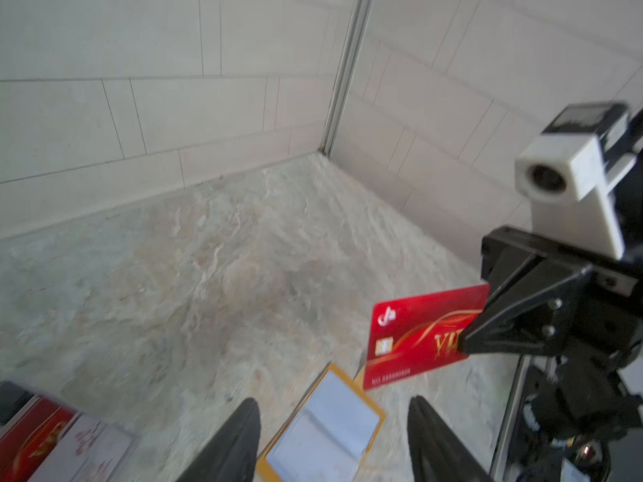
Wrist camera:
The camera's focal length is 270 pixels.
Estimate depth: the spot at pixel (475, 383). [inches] 17.9in.
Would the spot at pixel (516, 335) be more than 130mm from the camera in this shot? Yep
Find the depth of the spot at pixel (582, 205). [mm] It's roughly 158mm from the lens.
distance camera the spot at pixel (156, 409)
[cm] The depth is 32.2cm.
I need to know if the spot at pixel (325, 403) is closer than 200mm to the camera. Nope
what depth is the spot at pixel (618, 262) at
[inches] Roughly 6.3in.
